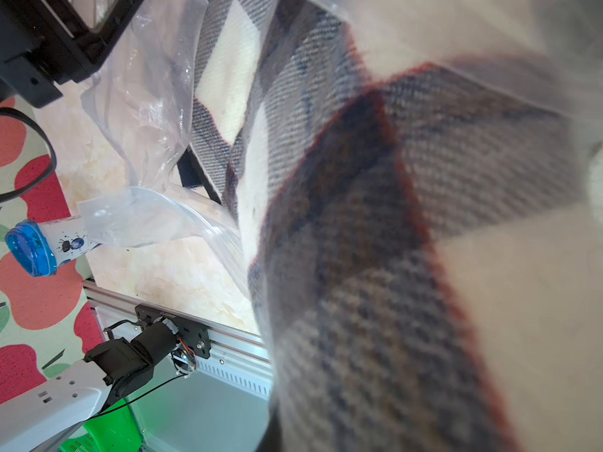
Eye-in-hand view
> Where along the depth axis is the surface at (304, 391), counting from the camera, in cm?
5.1 cm
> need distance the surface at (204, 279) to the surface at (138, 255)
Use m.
0.168 m
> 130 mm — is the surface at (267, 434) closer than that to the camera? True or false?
true
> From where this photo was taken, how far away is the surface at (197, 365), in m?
0.519 m
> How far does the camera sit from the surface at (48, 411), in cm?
32.5 cm
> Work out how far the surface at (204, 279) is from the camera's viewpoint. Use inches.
17.0 in
